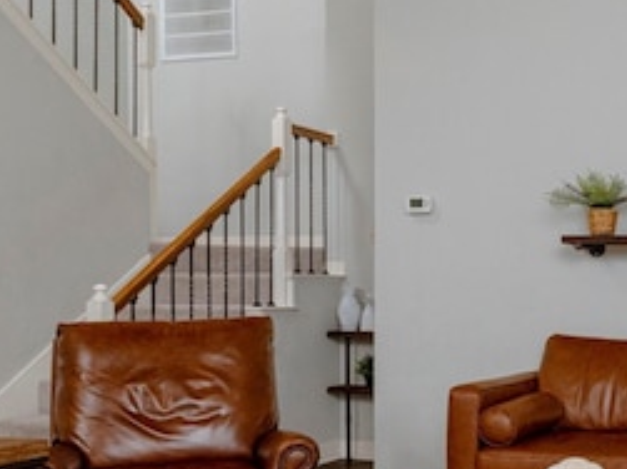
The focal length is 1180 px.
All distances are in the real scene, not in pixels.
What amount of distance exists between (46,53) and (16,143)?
0.60 metres

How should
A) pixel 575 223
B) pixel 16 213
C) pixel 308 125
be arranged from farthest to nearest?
pixel 308 125 → pixel 16 213 → pixel 575 223

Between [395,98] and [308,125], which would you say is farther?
[308,125]

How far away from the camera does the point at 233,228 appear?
8.88 metres

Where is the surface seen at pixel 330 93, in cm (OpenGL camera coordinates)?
(13, 96, -818)

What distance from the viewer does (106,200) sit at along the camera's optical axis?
7.54 m

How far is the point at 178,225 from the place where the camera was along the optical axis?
9.20m

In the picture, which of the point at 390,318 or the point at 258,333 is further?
the point at 390,318

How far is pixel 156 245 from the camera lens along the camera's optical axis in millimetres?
8103

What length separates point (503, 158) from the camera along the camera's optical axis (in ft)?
18.4

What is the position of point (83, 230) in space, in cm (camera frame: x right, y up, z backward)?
(-135, 1, -731)

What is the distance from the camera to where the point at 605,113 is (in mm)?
5387

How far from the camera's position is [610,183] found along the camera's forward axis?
17.4 ft

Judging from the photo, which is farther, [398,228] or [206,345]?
[398,228]

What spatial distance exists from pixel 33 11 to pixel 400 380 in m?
4.08

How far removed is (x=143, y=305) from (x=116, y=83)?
1.64 metres

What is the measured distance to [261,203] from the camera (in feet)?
28.4

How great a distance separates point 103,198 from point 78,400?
3.42 meters

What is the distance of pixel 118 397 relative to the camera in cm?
428

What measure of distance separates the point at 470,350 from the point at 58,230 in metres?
2.71

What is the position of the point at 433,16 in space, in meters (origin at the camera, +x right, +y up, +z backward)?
(0.59, 1.07, -5.83)

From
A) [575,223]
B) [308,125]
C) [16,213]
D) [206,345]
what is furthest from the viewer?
[308,125]

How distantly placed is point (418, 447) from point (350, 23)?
3.44 m
